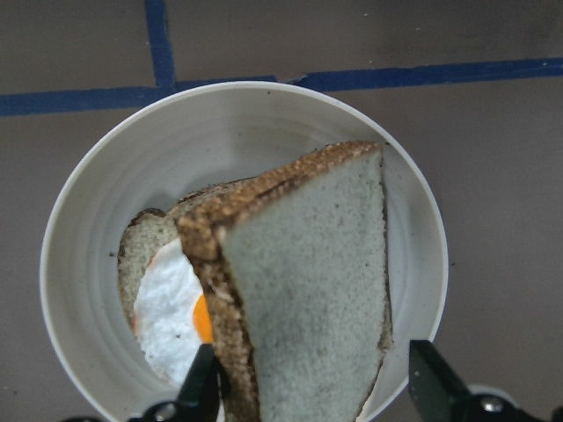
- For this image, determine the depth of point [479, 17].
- ~0.212 metres.
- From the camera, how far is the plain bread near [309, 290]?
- ~0.148 metres.
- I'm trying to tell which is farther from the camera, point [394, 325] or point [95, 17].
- Point [394, 325].
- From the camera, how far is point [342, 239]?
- ~0.168 metres.
